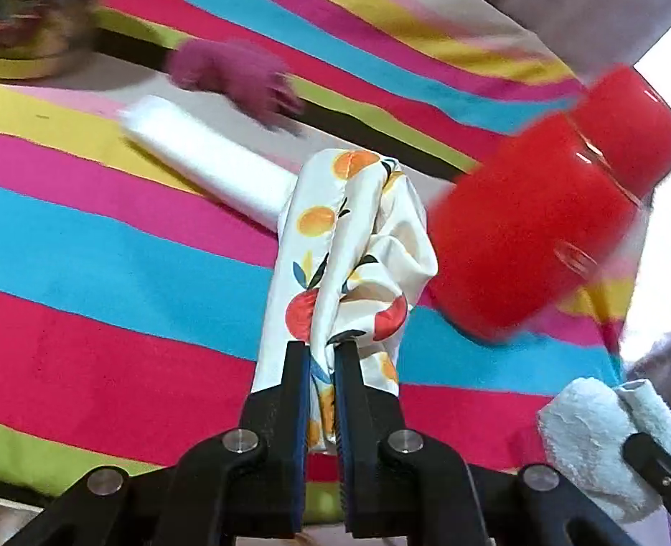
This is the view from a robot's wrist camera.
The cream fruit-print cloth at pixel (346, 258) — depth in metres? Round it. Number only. 0.13
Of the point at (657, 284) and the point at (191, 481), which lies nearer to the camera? point at (191, 481)
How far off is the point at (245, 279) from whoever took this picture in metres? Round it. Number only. 0.27
